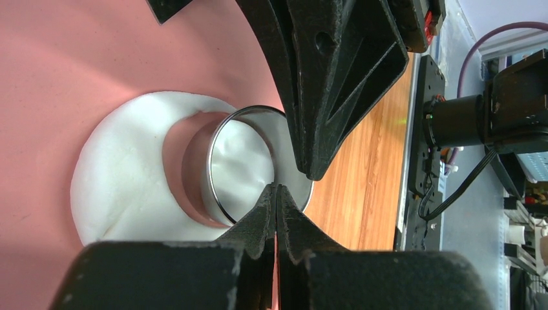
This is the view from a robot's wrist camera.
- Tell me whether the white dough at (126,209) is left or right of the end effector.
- Left, as far as I can tell.
